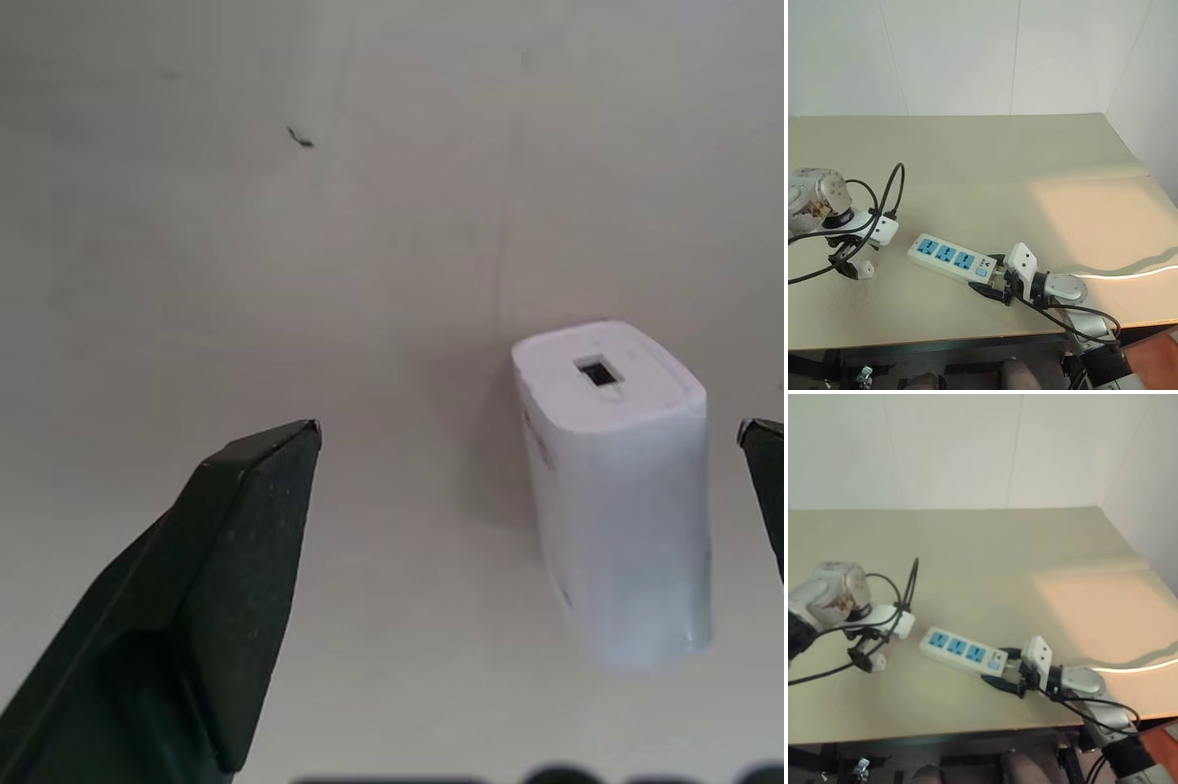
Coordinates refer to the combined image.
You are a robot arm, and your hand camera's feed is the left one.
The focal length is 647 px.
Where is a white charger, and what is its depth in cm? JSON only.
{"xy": [614, 492], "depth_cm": 9.1}
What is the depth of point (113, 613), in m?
0.06
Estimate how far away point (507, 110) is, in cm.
9.6
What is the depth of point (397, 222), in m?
0.10
